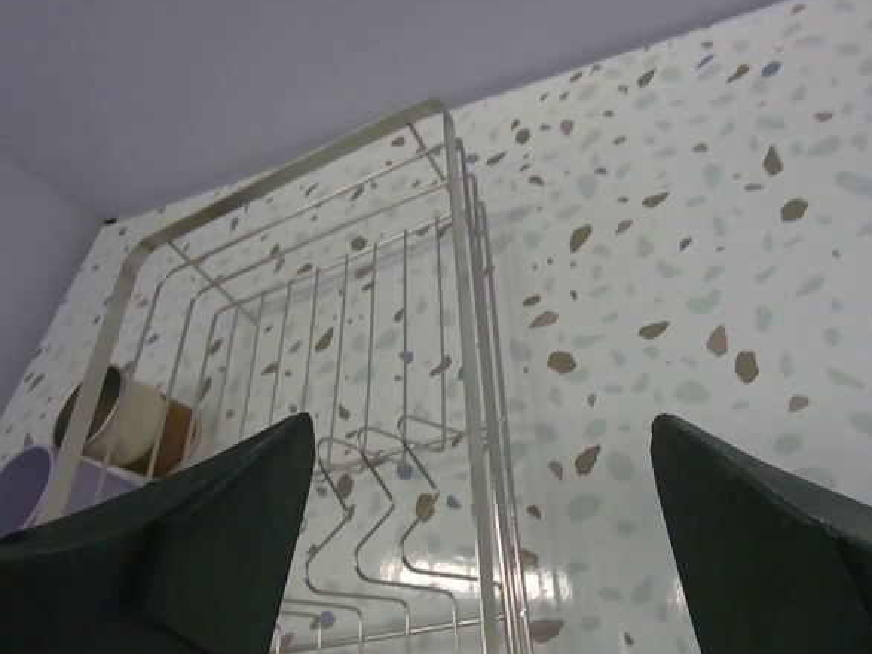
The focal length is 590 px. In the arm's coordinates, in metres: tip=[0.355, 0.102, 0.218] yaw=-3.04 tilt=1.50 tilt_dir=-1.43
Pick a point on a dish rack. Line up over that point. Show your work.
Dish rack: pixel (345, 311)
Where the gripper would land: (654, 595)
Offset right in the image ≈ -0.223 m
Offset up in the image ≈ 0.250 m
Image right, in the arm's axes = (cos(yaw), sin(yaw)) = (cos(-3.04), sin(-3.04)) = (-0.995, -0.101)
Image up, in the arm's axes = (-sin(yaw), cos(yaw)) = (0.101, -0.995)
Move = offset right × image right + offset up × image up = -0.223 × (-0.995, -0.101) + 0.250 × (0.101, -0.995) = (0.247, -0.226) m
New position = tip + move = (0.355, 0.102) + (0.247, -0.226) = (0.602, -0.124) m
Distance to move = √(0.247² + (-0.226)²) = 0.335 m
Lined up before the move (within 0.02 m)? 0.335 ≥ 0.02, so no
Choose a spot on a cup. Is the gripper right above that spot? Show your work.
Cup: pixel (24, 476)
Where the gripper would land: (654, 595)
Offset right in the image ≈ -0.425 m
Offset up in the image ≈ 0.100 m
Image right, in the arm's axes = (cos(yaw), sin(yaw)) = (cos(-3.04), sin(-3.04)) = (-0.995, -0.101)
Image up, in the arm's axes = (-sin(yaw), cos(yaw)) = (0.101, -0.995)
Move = offset right × image right + offset up × image up = -0.425 × (-0.995, -0.101) + 0.100 × (0.101, -0.995) = (0.433, -0.057) m
New position = tip + move = (0.355, 0.102) + (0.433, -0.057) = (0.788, 0.045) m
Distance to move = √(0.433² + (-0.057)²) = 0.437 m
Lined up (within 0.02 m)? 0.437 ≥ 0.02, so no
